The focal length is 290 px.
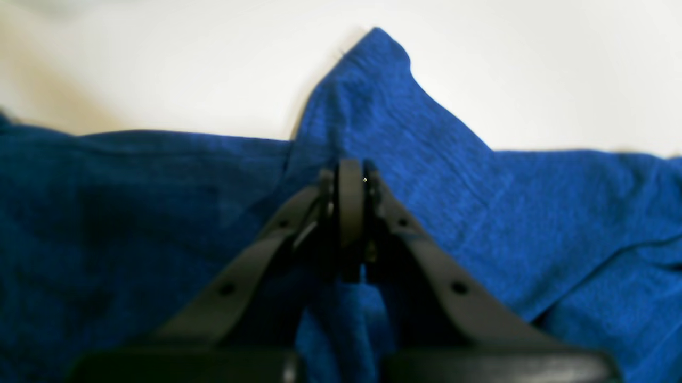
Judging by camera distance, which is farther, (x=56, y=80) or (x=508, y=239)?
(x=508, y=239)

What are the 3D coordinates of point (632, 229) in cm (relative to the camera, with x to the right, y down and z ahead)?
(16.2, 2.0, 16.2)

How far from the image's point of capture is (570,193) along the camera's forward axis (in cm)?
15.8

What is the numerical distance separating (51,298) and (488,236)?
199 mm

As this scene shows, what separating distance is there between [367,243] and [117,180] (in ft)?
0.338

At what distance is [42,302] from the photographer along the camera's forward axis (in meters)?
0.115

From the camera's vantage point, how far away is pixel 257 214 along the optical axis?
0.415 ft

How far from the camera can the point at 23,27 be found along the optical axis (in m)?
0.107

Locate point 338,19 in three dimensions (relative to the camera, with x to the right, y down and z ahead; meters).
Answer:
(-0.004, -0.077, 0.127)

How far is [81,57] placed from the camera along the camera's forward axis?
112 mm

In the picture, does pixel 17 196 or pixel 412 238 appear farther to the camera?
pixel 17 196

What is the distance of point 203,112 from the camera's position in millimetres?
121

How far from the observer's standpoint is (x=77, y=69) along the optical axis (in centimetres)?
11.2

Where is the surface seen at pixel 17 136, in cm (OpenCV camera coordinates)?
(-12.8, -2.3, 11.0)

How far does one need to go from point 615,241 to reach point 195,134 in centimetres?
22.6

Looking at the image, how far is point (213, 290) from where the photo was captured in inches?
2.42

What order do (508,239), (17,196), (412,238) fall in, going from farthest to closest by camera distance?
(508,239) → (17,196) → (412,238)

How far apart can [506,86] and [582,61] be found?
44 mm

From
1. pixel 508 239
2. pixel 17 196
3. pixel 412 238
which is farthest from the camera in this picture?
pixel 508 239

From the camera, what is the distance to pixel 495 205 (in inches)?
5.87

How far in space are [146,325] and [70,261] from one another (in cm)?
4.0

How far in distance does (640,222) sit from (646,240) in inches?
0.54
